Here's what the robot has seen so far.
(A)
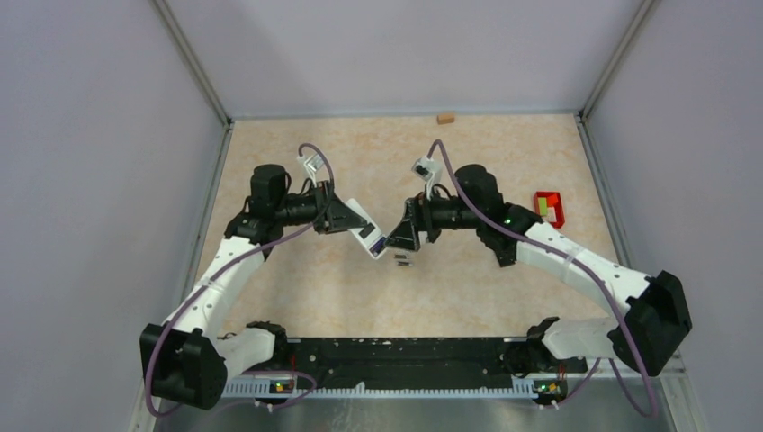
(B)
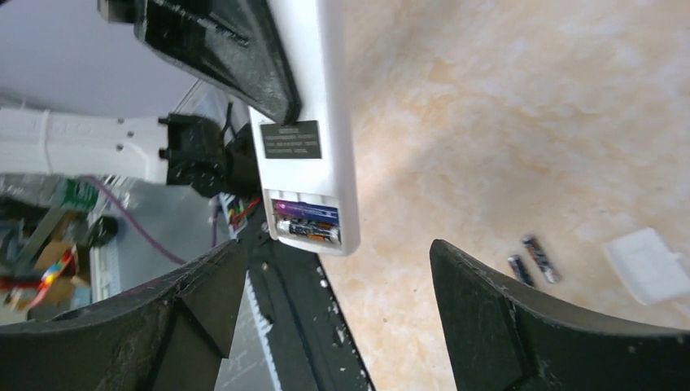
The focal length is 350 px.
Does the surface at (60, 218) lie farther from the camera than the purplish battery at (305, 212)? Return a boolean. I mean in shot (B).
True
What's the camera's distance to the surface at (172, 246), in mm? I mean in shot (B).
Looks like 640 millimeters.
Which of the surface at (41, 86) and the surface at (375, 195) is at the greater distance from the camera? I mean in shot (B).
The surface at (41, 86) is farther.
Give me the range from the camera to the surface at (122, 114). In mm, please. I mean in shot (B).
That's 686 millimeters.
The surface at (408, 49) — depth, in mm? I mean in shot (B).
Estimated at 421 millimeters.
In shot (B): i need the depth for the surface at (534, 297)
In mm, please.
I'd estimate 86 millimeters.
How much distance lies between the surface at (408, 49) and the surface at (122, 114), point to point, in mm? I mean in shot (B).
approx 578 millimeters
